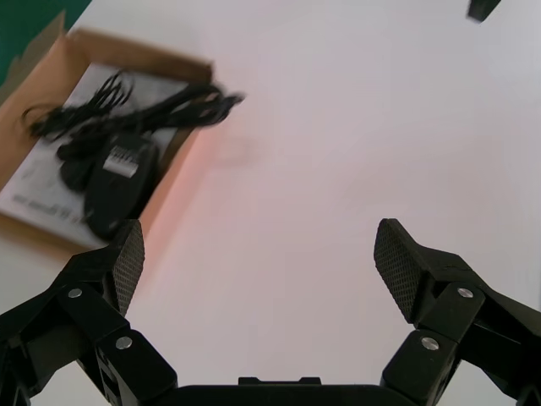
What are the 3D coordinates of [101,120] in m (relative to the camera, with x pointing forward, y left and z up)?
(0.404, 0.193, 0.094)

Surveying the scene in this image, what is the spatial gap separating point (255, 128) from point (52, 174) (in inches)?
9.18

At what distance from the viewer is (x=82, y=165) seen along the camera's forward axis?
1.242ft

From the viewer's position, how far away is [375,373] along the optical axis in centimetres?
32.2

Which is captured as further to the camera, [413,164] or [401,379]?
[413,164]

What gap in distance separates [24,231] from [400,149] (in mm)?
408

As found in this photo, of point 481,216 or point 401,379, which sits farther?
point 481,216

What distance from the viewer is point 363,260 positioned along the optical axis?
0.360 metres

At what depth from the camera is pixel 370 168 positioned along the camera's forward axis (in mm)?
398

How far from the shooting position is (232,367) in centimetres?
31.8

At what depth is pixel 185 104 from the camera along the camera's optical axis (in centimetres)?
39.9

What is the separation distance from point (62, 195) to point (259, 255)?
22.4cm

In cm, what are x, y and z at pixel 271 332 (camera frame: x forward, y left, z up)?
(33.3, 0.0, -11.8)

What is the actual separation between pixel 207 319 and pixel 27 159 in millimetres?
279

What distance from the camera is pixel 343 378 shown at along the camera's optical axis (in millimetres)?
320

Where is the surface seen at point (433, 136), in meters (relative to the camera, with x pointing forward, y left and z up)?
(0.412, -0.174, 0.071)

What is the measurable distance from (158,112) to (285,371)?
292mm

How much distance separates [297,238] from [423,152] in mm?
166

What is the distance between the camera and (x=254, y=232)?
0.369 meters

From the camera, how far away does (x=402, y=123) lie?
418mm
